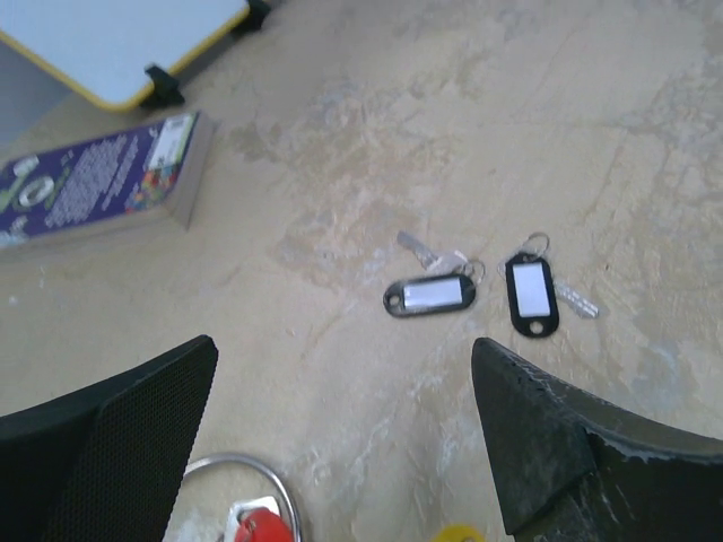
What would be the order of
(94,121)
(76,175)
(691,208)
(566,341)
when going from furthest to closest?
(94,121) > (76,175) > (691,208) > (566,341)

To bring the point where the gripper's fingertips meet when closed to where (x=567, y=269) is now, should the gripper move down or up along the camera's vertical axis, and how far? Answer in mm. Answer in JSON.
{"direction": "up", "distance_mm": 28}

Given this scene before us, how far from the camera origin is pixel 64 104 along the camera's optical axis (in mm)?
503

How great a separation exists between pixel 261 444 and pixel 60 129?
44.9 centimetres

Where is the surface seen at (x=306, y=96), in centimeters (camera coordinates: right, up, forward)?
(-5.4, 15.8, 38.7)

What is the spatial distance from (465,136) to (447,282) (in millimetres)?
128

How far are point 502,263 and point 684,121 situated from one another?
15.6 cm

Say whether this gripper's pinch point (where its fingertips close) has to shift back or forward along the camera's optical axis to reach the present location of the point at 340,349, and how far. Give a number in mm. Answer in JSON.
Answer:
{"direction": "forward", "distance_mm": 80}

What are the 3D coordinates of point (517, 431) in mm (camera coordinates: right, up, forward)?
(36, -38, 105)

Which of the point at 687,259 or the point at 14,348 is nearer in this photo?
the point at 687,259

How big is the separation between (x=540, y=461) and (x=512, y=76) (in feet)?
1.050

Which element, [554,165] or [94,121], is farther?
[94,121]

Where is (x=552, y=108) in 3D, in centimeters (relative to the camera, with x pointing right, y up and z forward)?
(12.9, 11.5, 30.3)

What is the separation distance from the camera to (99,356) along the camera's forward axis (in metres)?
0.263

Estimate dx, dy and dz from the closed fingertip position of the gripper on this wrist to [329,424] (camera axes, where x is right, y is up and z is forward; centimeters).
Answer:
(-1.0, -4.5, 5.8)

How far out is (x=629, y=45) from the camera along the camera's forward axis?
326 mm

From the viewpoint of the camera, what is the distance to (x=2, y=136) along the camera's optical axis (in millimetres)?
473

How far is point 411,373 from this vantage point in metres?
0.212

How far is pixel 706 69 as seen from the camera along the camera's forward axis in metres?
0.291

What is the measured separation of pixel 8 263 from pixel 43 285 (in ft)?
0.155

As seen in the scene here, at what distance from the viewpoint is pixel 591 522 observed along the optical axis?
0.235ft

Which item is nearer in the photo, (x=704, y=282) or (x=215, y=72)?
(x=704, y=282)

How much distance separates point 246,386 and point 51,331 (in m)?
0.156

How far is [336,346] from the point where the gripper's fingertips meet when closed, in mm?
83

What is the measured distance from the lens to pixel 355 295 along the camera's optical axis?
9.71 inches

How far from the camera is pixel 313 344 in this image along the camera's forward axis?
23.4 cm

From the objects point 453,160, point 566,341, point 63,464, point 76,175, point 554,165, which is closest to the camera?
point 63,464
